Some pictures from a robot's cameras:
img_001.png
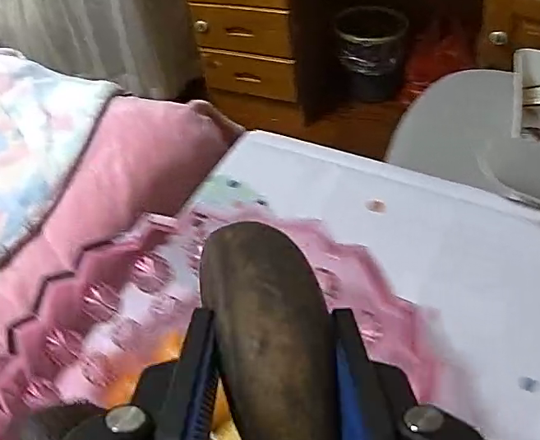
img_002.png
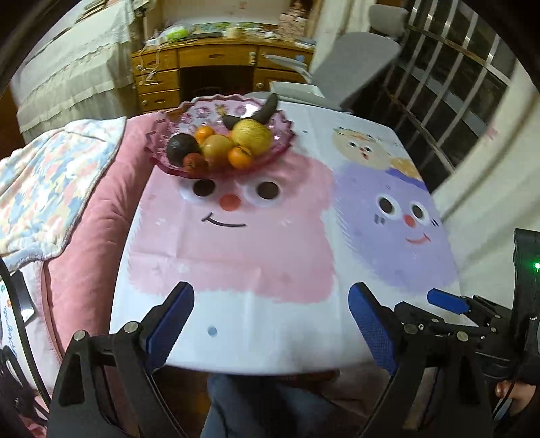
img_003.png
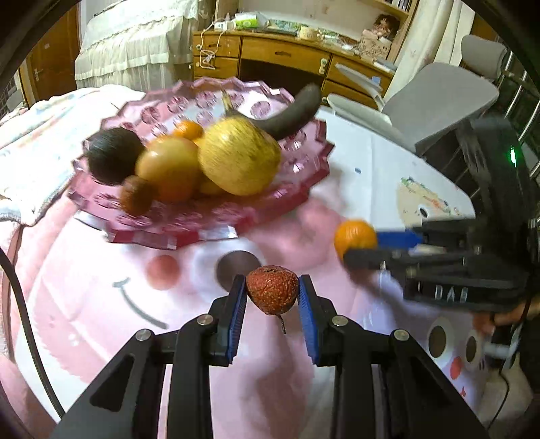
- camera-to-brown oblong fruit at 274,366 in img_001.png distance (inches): 3.9
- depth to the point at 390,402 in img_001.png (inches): 3.4
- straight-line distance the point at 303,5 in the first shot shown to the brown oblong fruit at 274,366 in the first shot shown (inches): 51.1
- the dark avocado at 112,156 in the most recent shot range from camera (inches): 5.2
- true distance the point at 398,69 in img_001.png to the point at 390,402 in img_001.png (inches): 58.2
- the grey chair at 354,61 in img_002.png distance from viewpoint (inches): 22.4
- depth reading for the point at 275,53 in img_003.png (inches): 31.8
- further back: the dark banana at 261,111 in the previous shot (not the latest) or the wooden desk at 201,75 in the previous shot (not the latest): wooden desk
